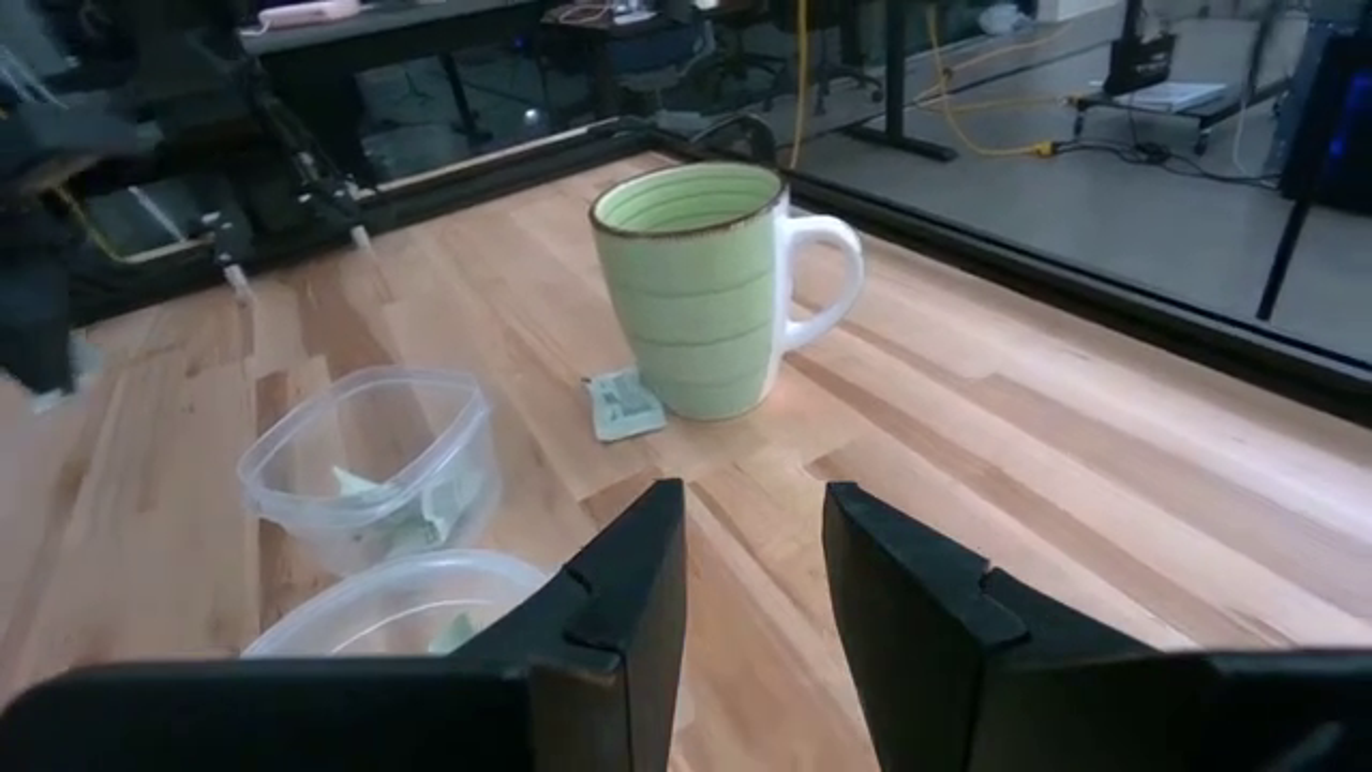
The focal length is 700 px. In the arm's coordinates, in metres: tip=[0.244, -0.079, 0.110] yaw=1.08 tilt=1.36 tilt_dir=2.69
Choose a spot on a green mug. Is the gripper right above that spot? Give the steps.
Green mug: at (702, 350)
Going straight down, the gripper lands: below the picture
Error right in the picture ~ -0.023 m
Error up in the picture ~ 0.186 m
Picture right, in the arm's axes = (cos(yaw), sin(yaw)) = (cos(1.08), sin(1.08)) = (0.471, 0.882)
Picture up, in the arm's axes = (-sin(yaw), cos(yaw)) = (-0.882, 0.471)
Move = error right * picture right + error up * picture up = -0.023 * (0.471, 0.882) + 0.186 * (-0.882, 0.471) = (-0.175, 0.067) m
Target = tip + move = (0.244, -0.079) + (-0.175, 0.067) = (0.069, -0.012) m
Distance to move = sqrt((-0.175)**2 + 0.067**2) = 0.187 m
Lined up (within 0.02 m)? 0.187 >= 0.02, so no
